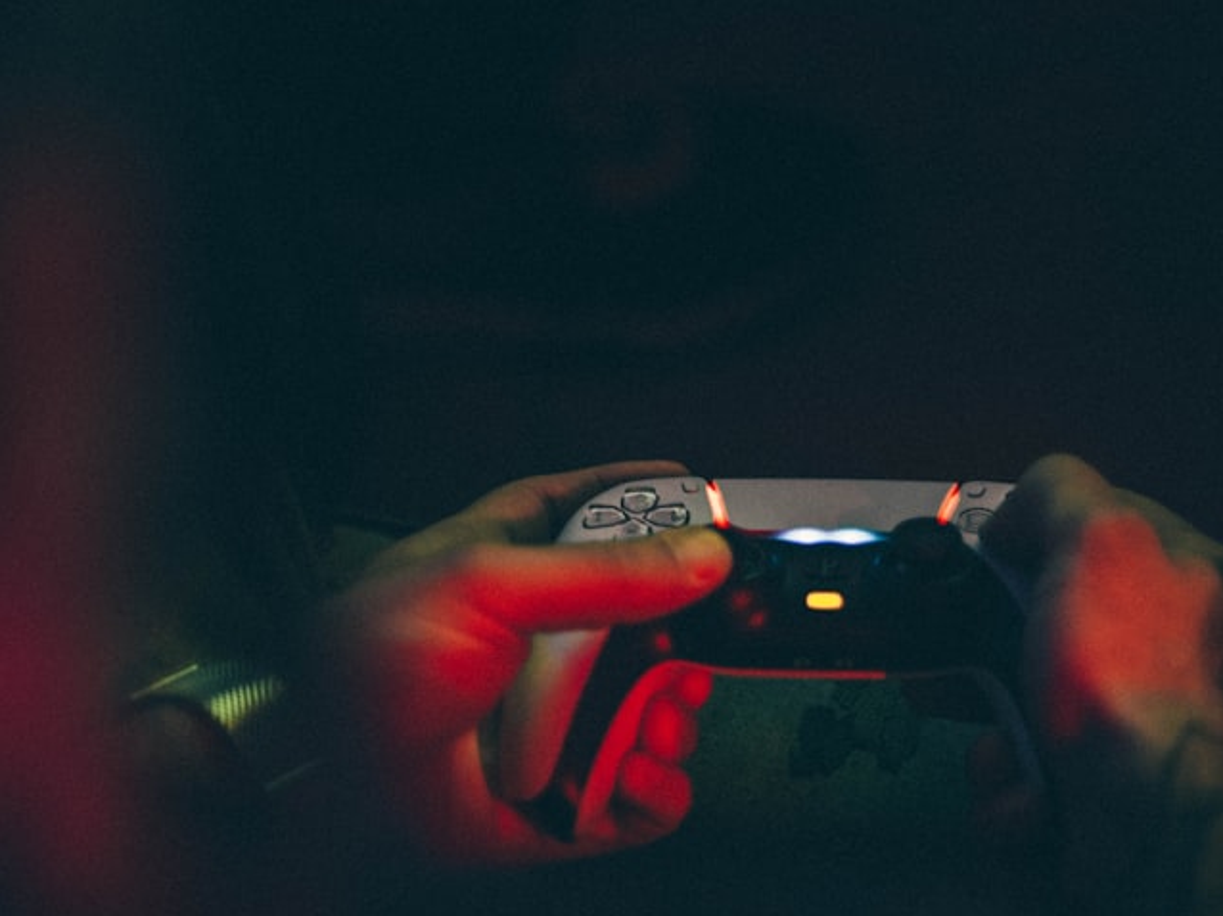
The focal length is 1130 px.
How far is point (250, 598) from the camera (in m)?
0.401
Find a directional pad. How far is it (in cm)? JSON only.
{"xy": [635, 514], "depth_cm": 33.2}
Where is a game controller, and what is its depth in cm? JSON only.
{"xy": [765, 619], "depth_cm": 30.3}
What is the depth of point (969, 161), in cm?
37.0
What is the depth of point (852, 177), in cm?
37.8
